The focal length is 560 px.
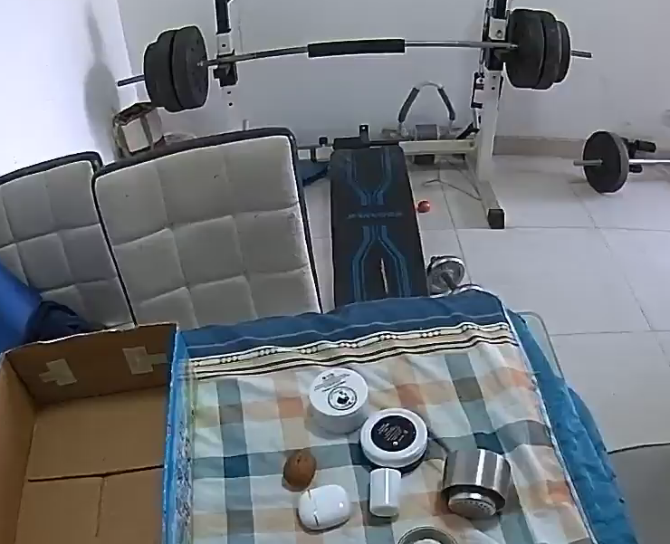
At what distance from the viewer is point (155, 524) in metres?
0.553

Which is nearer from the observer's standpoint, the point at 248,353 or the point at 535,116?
the point at 248,353

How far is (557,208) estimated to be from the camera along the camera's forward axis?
2.261 meters

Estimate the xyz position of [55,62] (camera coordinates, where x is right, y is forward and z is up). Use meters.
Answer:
(-0.940, 1.633, 0.756)

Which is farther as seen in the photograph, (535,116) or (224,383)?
(535,116)

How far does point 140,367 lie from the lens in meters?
0.678

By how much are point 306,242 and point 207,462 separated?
0.594 meters

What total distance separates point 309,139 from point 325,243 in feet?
2.303

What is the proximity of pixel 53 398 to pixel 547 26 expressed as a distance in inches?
74.08

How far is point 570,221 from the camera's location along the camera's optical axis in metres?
2.189

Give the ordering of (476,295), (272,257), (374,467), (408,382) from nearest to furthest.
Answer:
1. (374,467)
2. (408,382)
3. (476,295)
4. (272,257)

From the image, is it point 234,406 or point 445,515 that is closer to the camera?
point 445,515

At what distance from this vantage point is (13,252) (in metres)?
1.175

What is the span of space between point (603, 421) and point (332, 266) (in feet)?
3.187

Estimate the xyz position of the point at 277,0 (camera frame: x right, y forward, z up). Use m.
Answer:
(-0.259, 2.059, 1.106)

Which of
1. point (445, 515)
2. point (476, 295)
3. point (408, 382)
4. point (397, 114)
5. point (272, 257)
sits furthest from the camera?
point (397, 114)

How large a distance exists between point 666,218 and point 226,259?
6.643 ft

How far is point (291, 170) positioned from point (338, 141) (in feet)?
4.774

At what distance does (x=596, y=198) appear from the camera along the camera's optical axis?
231.8 cm

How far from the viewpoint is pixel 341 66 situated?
225.3 cm

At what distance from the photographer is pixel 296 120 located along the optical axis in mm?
2405

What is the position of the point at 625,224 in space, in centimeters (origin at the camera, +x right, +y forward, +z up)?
(121.9, 217.9, 26.2)

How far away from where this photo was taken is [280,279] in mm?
1161
